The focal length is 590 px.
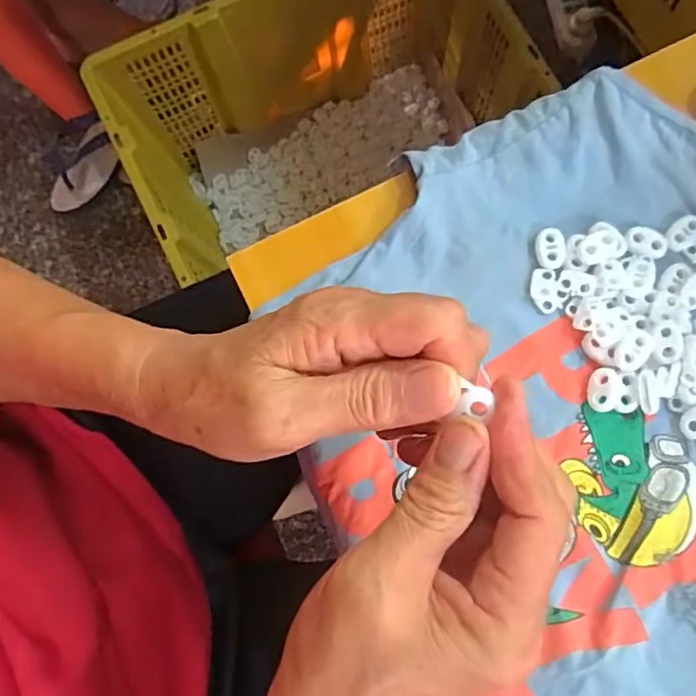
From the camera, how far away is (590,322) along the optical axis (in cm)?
29.5

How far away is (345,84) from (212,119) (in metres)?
0.204

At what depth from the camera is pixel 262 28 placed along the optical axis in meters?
0.759

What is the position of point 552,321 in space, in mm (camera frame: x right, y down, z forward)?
(110, -14, 305)

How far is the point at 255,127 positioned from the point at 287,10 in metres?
0.179

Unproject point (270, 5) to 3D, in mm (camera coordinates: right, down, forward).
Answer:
(-91, -414, 736)

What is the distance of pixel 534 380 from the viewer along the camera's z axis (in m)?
0.301

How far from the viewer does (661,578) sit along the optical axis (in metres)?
0.272

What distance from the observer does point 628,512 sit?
0.280 meters

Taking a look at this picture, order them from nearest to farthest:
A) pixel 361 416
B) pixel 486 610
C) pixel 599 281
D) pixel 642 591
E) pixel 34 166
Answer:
pixel 486 610 < pixel 361 416 < pixel 642 591 < pixel 599 281 < pixel 34 166

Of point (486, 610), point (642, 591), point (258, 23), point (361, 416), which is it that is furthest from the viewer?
point (258, 23)

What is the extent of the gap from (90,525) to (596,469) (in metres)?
0.273

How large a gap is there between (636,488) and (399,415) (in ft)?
0.534

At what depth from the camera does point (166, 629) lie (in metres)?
0.340

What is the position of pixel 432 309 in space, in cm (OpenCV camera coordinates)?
(2.8, -1.2, 19.0)

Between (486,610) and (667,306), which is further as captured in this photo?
(667,306)

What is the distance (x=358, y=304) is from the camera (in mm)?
197

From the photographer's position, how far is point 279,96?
854mm

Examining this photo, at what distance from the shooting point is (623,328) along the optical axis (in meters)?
0.291

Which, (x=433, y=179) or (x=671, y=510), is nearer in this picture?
(x=671, y=510)

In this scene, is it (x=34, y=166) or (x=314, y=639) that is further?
(x=34, y=166)

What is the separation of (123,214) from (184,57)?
280 mm

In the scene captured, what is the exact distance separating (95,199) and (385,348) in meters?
0.861
